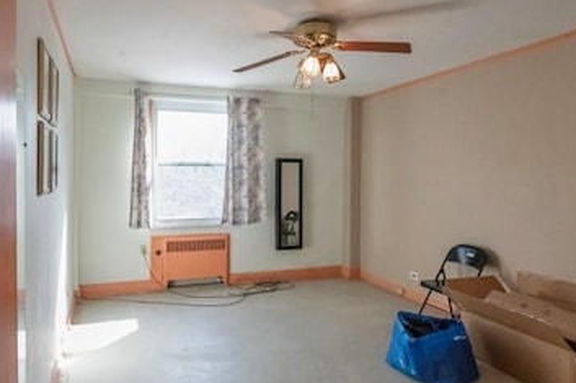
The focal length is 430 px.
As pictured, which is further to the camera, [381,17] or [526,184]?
[526,184]

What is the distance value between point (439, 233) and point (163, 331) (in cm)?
263

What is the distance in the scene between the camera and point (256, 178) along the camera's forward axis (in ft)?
15.6

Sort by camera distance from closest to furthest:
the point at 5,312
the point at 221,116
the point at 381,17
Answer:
1. the point at 5,312
2. the point at 381,17
3. the point at 221,116

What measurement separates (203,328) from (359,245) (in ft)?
7.97

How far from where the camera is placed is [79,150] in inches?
163

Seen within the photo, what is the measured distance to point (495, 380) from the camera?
2776mm

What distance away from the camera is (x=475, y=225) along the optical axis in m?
3.77

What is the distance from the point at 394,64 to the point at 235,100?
1765mm

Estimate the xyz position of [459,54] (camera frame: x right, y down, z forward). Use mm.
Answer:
(1323, -1082, 3410)

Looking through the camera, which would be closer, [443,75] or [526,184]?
[526,184]

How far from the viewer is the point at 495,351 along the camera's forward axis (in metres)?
2.92

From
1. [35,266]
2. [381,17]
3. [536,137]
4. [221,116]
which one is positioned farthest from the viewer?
[221,116]

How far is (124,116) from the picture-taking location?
4.29 m

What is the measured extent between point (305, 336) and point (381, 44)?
87.9 inches

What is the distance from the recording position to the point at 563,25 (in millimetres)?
2784

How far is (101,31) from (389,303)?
11.4 feet

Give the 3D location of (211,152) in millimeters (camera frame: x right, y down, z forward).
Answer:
(-881, -448, 4716)

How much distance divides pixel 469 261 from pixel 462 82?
154 cm

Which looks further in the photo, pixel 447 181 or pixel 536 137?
pixel 447 181

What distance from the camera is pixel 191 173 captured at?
15.2ft

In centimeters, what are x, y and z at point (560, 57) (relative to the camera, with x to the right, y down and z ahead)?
(184, -92, 303)

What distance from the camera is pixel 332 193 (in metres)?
5.28
